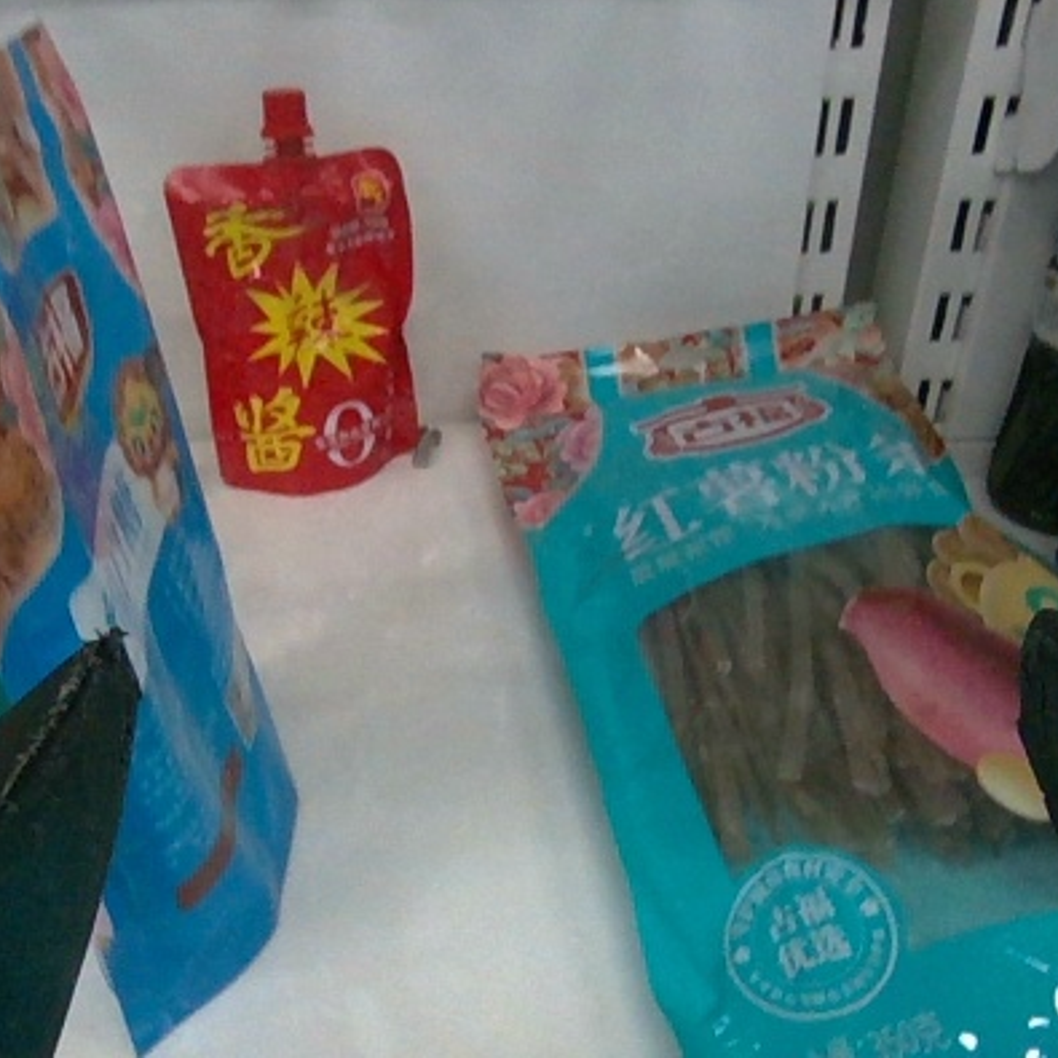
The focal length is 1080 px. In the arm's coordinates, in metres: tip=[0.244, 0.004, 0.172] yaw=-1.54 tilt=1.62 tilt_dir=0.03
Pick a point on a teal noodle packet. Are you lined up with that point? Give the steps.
Teal noodle packet: pixel (799, 711)
Spot straight below the gripper: below the picture
Gap right in the picture ≈ 0.086 m
Gap up in the picture ≈ 0.167 m
Picture right, in the arm's axes = (cos(yaw), sin(yaw)) = (cos(-1.54), sin(-1.54)) = (0.031, -1.000)
Picture up, in the arm's axes = (-sin(yaw), cos(yaw)) = (1.000, 0.031)
Move = gap right × picture right + gap up × picture up = 0.086 × (0.031, -1.000) + 0.167 × (1.000, 0.031) = (0.170, -0.081) m
Target = tip + move = (0.244, 0.004) + (0.170, -0.081) = (0.414, -0.077) m
Length of the move = √(0.170² + (-0.081)²) = 0.188 m
Lined up (within 0.02 m)? 0.188 ≥ 0.02, so no
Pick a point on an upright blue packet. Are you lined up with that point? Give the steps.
Upright blue packet: pixel (52, 470)
Spot straight below the gripper: below the picture
Gap right in the picture ≈ -0.089 m
Gap up in the picture ≈ 0.101 m
Picture right, in the arm's axes = (cos(yaw), sin(yaw)) = (cos(-1.54), sin(-1.54)) = (0.031, -1.000)
Picture up, in the arm's axes = (-sin(yaw), cos(yaw)) = (1.000, 0.031)
Move = gap right × picture right + gap up × picture up = -0.089 × (0.031, -1.000) + 0.101 × (1.000, 0.031) = (0.098, 0.092) m
Target = tip + move = (0.244, 0.004) + (0.098, 0.092) = (0.342, 0.096) m
Length of the move = √(0.098² + 0.092²) = 0.134 m
Lined up (within 0.02 m)? 0.134 ≥ 0.02, so no
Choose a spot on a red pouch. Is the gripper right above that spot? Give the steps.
Red pouch: pixel (295, 322)
Spot straight below the gripper: below the picture
Gap right in the picture ≈ -0.086 m
Gap up in the picture ≈ 0.358 m
Picture right, in the arm's axes = (cos(yaw), sin(yaw)) = (cos(-1.54), sin(-1.54)) = (0.031, -1.000)
Picture up, in the arm's axes = (-sin(yaw), cos(yaw)) = (1.000, 0.031)
Move = gap right × picture right + gap up × picture up = -0.086 × (0.031, -1.000) + 0.358 × (1.000, 0.031) = (0.355, 0.097) m
Target = tip + move = (0.244, 0.004) + (0.355, 0.097) = (0.599, 0.101) m
Length of the move = √(0.355² + 0.097²) = 0.368 m
Lined up (within 0.02 m)? 0.368 ≥ 0.02, so no
